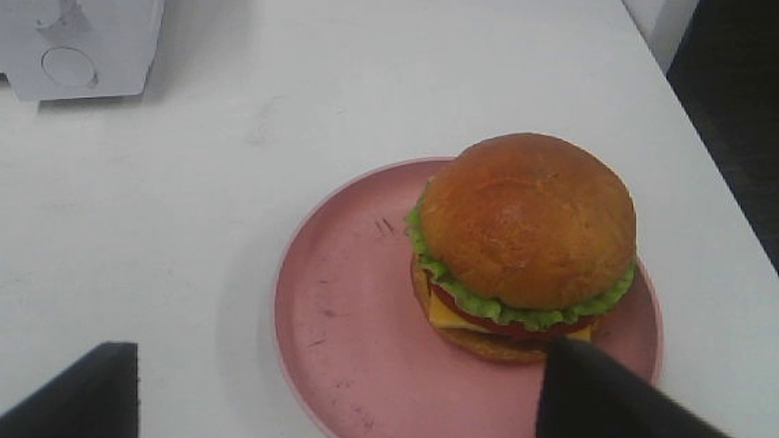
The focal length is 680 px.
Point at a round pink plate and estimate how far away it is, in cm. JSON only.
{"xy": [353, 346], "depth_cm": 38.3}
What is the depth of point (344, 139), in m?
0.50
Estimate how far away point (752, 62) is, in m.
1.64
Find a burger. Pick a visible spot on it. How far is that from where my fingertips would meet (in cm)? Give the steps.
Where the fingertips would meet: pixel (340, 388), depth ≈ 12.0 cm
Burger: pixel (526, 239), depth ≈ 31.9 cm
Forward = object depth - fingertip depth = 31.9 - 12.0 = 19.9 cm
Right of the fingertips ≈ 8.7 cm
Down from the fingertips ≈ -1.8 cm
Total distance = √(forward² + right² + down²) = √(19.9² + 8.7² + (-1.8)²) = 21.8 cm
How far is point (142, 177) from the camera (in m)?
0.48
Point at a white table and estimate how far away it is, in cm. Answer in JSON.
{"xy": [312, 61], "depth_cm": 56.1}
